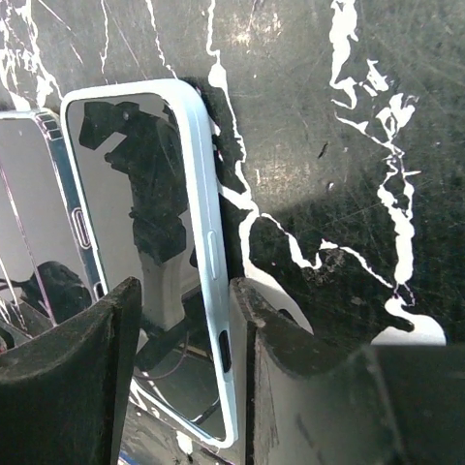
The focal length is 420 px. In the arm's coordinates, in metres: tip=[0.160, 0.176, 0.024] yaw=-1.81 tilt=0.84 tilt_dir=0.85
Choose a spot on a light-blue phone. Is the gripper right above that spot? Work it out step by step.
Light-blue phone: at (152, 243)
Where the gripper would land: (196, 278)
Offset right in the image: about -0.025 m
Offset up in the image: about 0.004 m
Image right, in the arm's axes = (cos(yaw), sin(yaw)) = (cos(-1.81), sin(-1.81)) = (-0.237, -0.972)
Image up, in the arm's axes = (-sin(yaw), cos(yaw)) = (0.972, -0.237)
Move = offset right * image right + offset up * image up = -0.025 * (-0.237, -0.972) + 0.004 * (0.972, -0.237) = (0.010, 0.023) m
New position = tip + move = (0.160, 0.176) + (0.010, 0.023) = (0.170, 0.199) m
Distance to move = sqrt(0.010^2 + 0.023^2) = 0.025 m
Lined up (within 0.02 m)? 0.025 >= 0.02, so no
